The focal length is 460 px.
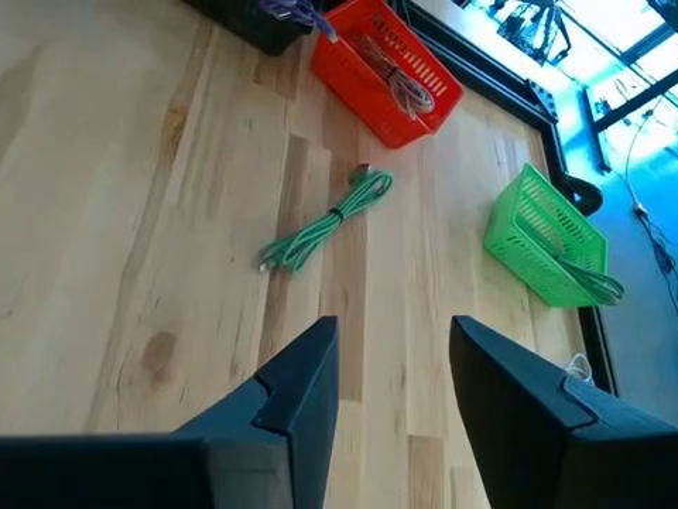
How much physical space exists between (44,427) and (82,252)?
0.104 meters

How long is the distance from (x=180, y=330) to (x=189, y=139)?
155 mm

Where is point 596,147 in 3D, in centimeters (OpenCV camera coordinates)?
(171.6, -71.0, 295.6)

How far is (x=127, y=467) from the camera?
3.6cm

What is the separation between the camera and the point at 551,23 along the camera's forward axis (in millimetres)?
2918

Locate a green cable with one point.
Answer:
(326, 219)

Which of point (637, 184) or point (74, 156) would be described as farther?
point (637, 184)

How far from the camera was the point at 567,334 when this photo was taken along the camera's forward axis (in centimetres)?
53.2

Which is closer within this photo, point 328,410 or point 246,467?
point 246,467

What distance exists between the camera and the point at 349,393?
1.162ft

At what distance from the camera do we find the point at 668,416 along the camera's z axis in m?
2.178

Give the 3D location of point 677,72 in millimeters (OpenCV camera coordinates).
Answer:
(2010, -1079, 2606)

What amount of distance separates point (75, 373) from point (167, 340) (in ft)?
0.177

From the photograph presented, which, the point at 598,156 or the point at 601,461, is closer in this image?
the point at 601,461

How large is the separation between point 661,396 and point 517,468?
2.752 m

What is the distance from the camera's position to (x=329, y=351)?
8.5 centimetres

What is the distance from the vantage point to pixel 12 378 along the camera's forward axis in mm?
252

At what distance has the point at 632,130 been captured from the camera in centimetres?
337.8
